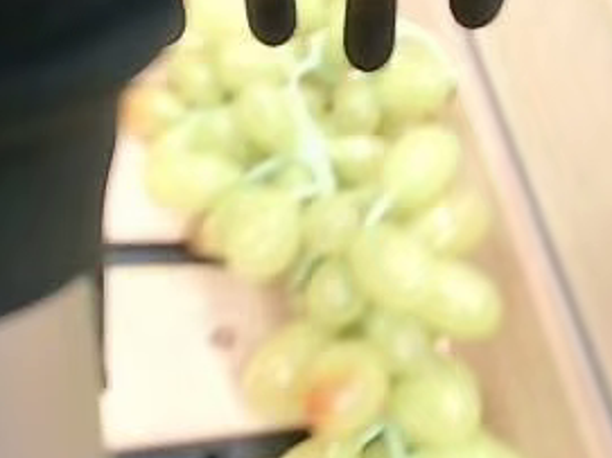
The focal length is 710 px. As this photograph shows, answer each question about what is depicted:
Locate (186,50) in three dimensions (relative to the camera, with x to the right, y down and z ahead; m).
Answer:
(-0.042, -0.063, 0.249)

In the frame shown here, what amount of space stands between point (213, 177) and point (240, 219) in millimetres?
24

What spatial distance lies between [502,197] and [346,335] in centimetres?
6.3

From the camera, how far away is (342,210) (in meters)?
0.212

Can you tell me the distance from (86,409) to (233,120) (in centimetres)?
17.2

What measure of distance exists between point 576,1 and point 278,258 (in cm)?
11.0

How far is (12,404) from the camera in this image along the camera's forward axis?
0.218ft

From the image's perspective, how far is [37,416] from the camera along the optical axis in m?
0.069

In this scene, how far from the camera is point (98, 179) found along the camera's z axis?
61mm

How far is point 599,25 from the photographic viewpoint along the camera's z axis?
188mm

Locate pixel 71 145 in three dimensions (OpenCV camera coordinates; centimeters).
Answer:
(-1.9, -0.7, 5.6)

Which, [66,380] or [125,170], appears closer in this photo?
[66,380]

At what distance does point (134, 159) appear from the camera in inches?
9.97

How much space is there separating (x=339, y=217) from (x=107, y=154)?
15.3 centimetres

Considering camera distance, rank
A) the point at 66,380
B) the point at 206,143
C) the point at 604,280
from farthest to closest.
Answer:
the point at 206,143
the point at 604,280
the point at 66,380

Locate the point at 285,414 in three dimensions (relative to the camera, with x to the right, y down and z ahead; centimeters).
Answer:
(-0.6, 5.7, 22.1)

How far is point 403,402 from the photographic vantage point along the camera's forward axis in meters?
0.207

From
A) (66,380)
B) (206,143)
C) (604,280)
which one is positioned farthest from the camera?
(206,143)

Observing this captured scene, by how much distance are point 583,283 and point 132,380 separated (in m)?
0.134

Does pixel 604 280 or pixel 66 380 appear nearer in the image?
pixel 66 380

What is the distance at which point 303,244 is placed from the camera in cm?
21.6

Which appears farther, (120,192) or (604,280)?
(120,192)

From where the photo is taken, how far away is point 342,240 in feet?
0.692
